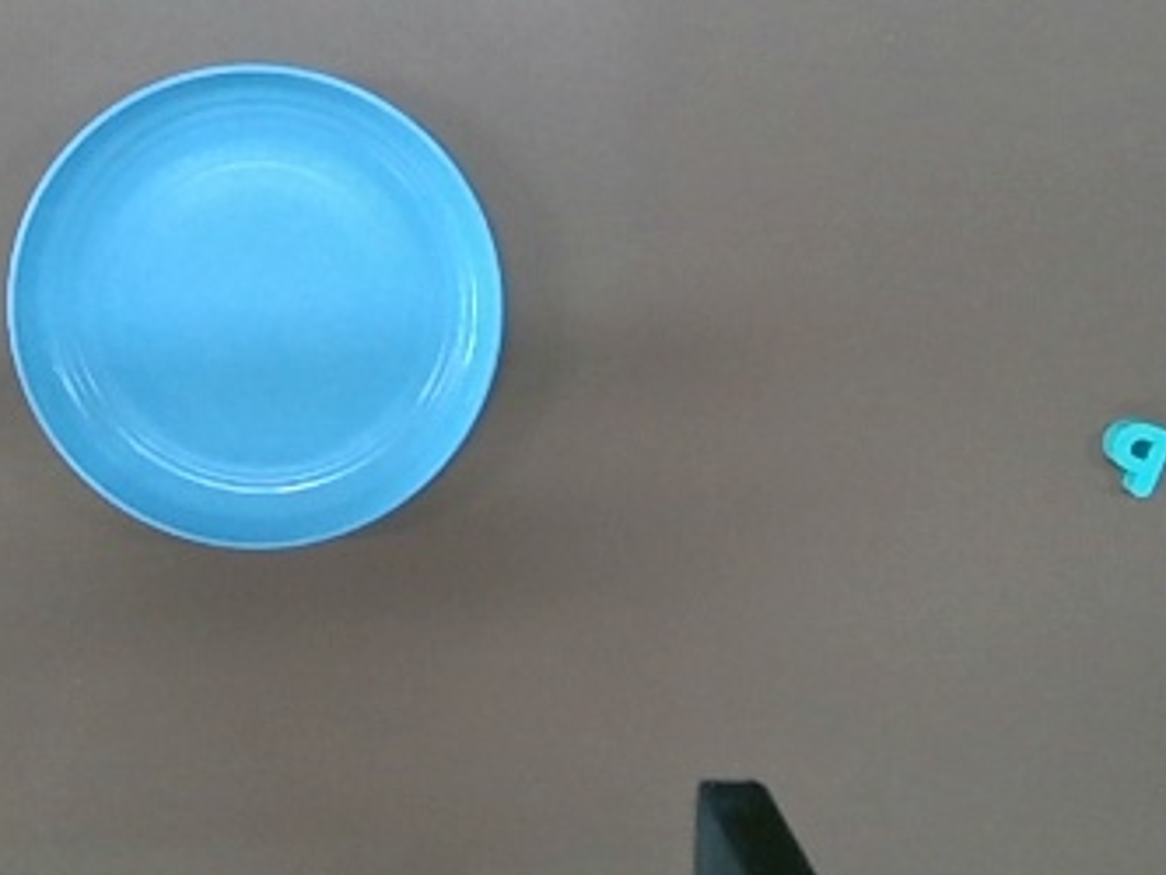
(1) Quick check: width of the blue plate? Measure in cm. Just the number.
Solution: 20
